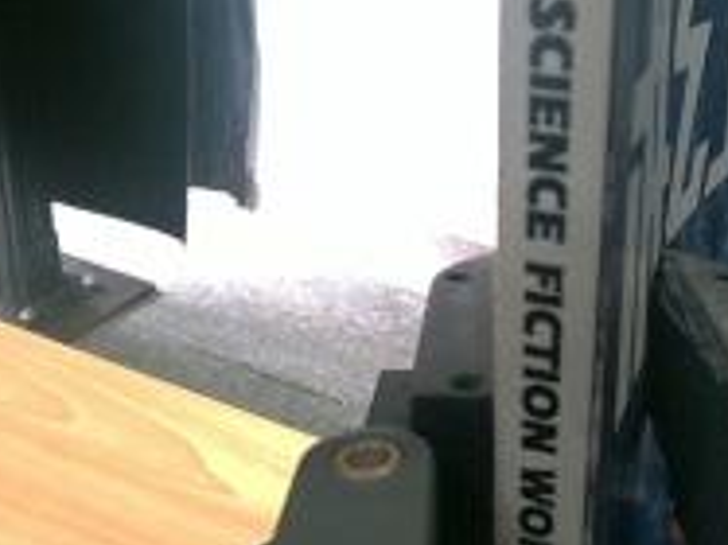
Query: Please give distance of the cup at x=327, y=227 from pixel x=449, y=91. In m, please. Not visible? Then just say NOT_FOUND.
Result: NOT_FOUND
